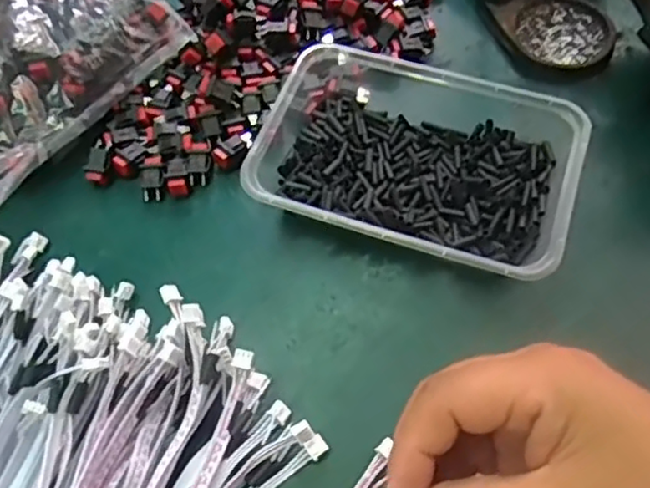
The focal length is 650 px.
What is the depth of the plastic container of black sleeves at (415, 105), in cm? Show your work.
Opposite edges: (264, 118), (574, 206)
True span ≈ 17.6 cm
Span in the image = √((574 - 264)² + (206 - 118)²) = 322 px
Distance = focal length × true span / span in the image = 650 × 17.6 / 322 = 35.5 cm
